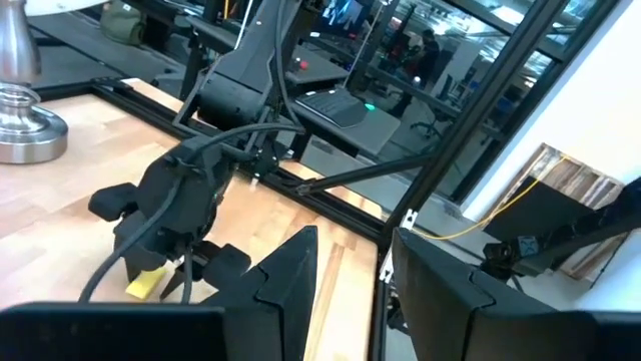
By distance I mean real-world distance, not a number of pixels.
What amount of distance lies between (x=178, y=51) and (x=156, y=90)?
3.249 m

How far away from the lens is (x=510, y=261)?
0.664 m

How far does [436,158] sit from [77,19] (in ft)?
14.805

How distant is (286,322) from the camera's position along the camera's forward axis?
2.42 inches

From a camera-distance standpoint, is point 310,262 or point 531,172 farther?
point 531,172

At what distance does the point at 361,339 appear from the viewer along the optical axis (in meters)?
0.488

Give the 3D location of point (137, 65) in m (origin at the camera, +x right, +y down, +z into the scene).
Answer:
(-1.872, -1.190, 3.235)

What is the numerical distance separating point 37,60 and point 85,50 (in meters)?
3.318

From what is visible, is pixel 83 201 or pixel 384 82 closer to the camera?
pixel 83 201

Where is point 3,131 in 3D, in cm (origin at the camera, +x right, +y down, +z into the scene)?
(-46.2, -7.5, 46.3)

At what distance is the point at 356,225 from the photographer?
2.375 ft

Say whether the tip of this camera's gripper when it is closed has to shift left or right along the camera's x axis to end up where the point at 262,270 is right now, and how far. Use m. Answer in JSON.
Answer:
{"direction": "left", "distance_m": 0.024}

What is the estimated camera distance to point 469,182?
3866mm

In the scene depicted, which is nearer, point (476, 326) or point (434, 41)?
point (476, 326)

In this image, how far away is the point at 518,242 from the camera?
0.660m

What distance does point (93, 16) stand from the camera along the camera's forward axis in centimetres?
367.3

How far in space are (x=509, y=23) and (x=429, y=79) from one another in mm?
983

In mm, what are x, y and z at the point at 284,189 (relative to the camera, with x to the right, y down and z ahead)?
(-85, 11, 718)

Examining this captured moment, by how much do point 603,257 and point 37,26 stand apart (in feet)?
19.862

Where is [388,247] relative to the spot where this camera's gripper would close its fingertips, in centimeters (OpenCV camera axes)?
(12.9, 11.7, 59.1)

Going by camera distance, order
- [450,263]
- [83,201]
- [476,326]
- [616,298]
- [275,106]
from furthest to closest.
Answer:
[616,298] > [83,201] > [275,106] > [450,263] > [476,326]

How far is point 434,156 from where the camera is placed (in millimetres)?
621

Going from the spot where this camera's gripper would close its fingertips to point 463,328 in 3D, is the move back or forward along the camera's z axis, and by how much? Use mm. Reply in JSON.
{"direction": "back", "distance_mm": 48}

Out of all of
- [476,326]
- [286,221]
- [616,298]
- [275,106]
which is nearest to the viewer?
[476,326]

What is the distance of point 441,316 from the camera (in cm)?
7.0

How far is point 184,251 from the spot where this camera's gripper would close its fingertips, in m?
0.266

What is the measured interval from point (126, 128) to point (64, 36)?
11.132 feet
